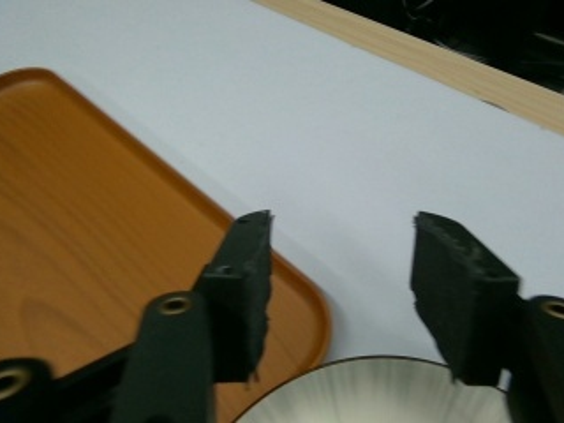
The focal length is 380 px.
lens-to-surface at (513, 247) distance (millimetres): 236
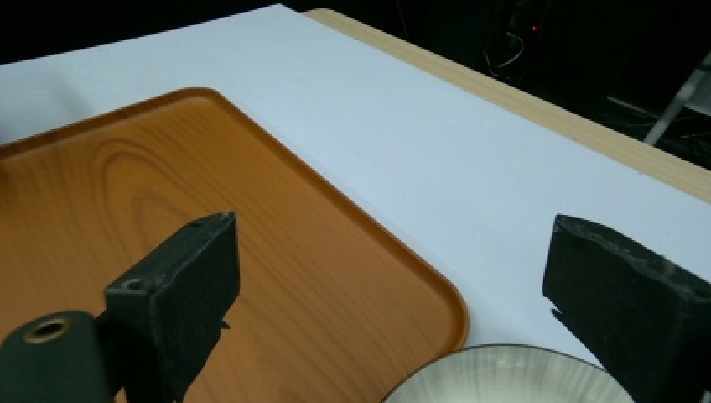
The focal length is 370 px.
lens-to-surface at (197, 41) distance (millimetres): 524
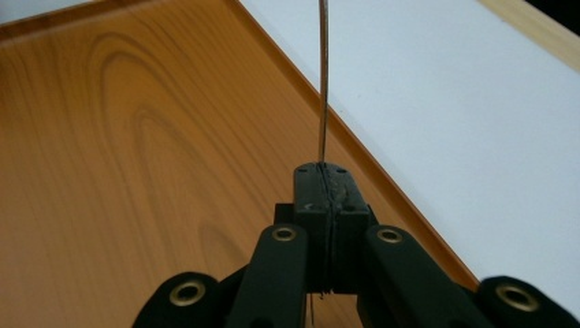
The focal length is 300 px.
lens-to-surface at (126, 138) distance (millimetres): 210
